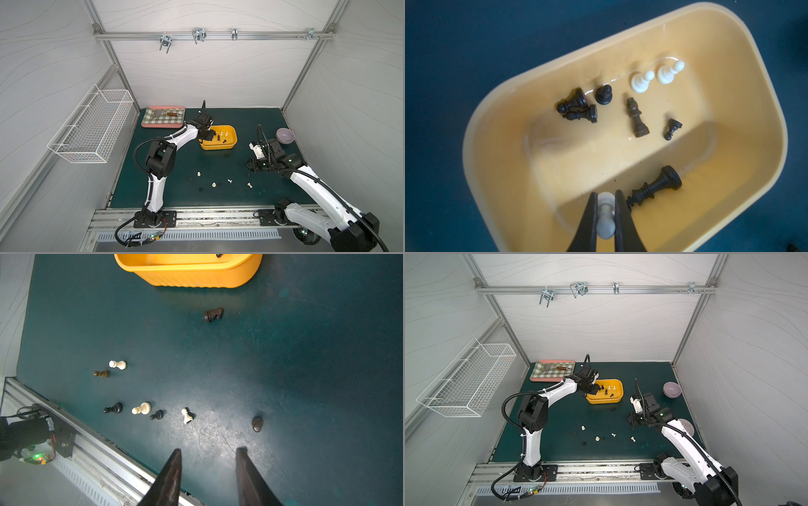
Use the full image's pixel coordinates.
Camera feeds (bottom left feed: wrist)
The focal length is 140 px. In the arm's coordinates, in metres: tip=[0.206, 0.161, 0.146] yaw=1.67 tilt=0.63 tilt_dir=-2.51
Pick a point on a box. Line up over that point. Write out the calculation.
Box: pixel (196, 276)
Going straight down, the gripper lands at: (234, 418)
Gap right in the picture ≈ -0.047 m
Gap up in the picture ≈ 0.198 m
Picture right, in the arm's axes = (cos(yaw), sin(yaw)) = (cos(1.67), sin(1.67)) = (-0.099, 0.995)
Picture up, in the arm's axes = (-sin(yaw), cos(yaw)) = (-0.995, -0.099)
Move = gap right × picture right + gap up × picture up = -0.047 × (-0.099, 0.995) + 0.198 × (-0.995, -0.099) = (-0.192, -0.066) m
Target = tip + move = (0.206, 0.161) + (-0.192, -0.066) = (0.014, 0.095) m
Distance to move = √((-0.192)² + (-0.066)²) = 0.203 m
Already lined up (within 0.02 m)? 0.203 ≥ 0.02, so no
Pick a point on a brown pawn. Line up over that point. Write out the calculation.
Brown pawn: pixel (257, 424)
Going straight down, the gripper lands at: (234, 418)
Gap right in the picture ≈ 0.033 m
Gap up in the picture ≈ 0.000 m
Picture right, in the arm's axes = (cos(yaw), sin(yaw)) = (cos(1.67), sin(1.67)) = (-0.099, 0.995)
Picture up, in the arm's axes = (-sin(yaw), cos(yaw)) = (-0.995, -0.099)
Move = gap right × picture right + gap up × picture up = 0.033 × (-0.099, 0.995) + 0.000 × (-0.995, -0.099) = (-0.003, 0.033) m
Target = tip + move = (0.206, 0.161) + (-0.003, 0.033) = (0.203, 0.194) m
Distance to move = √((-0.003)² + 0.033²) = 0.033 m
Already lined up (within 0.02 m)? 0.033 ≥ 0.02, so no
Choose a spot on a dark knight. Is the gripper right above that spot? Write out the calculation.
Dark knight: pixel (214, 314)
Going straight down, the gripper lands at: (234, 418)
Gap right in the picture ≈ -0.031 m
Gap up in the picture ≈ 0.160 m
Picture right, in the arm's axes = (cos(yaw), sin(yaw)) = (cos(1.67), sin(1.67)) = (-0.099, 0.995)
Picture up, in the arm's axes = (-sin(yaw), cos(yaw)) = (-0.995, -0.099)
Move = gap right × picture right + gap up × picture up = -0.031 × (-0.099, 0.995) + 0.160 × (-0.995, -0.099) = (-0.156, -0.047) m
Target = tip + move = (0.206, 0.161) + (-0.156, -0.047) = (0.050, 0.114) m
Distance to move = √((-0.156)² + (-0.047)²) = 0.163 m
Lined up (within 0.02 m)? 0.163 ≥ 0.02, so no
